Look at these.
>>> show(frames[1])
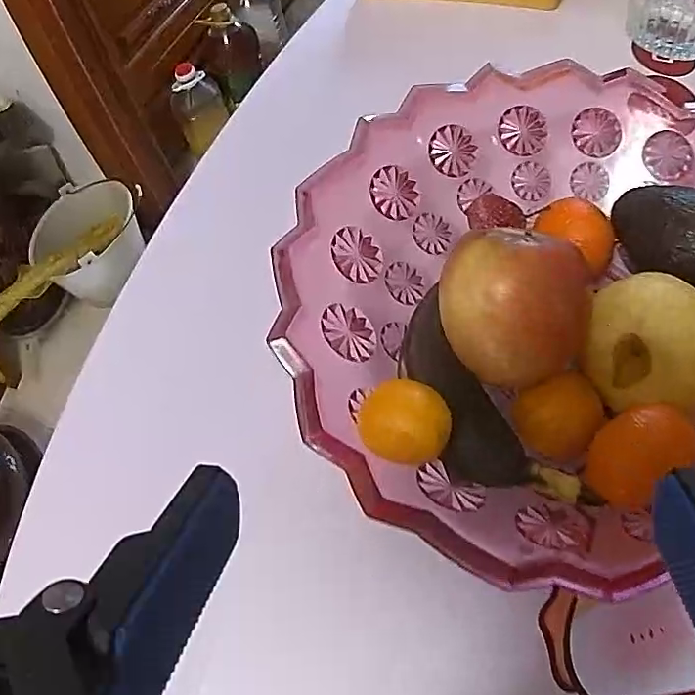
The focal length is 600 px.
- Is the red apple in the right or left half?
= right
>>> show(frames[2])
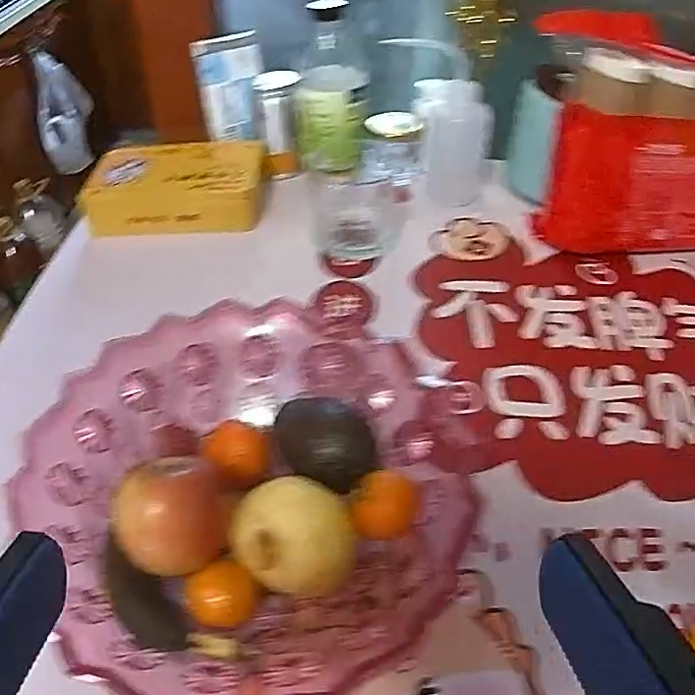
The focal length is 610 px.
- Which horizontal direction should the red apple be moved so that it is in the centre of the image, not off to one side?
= right
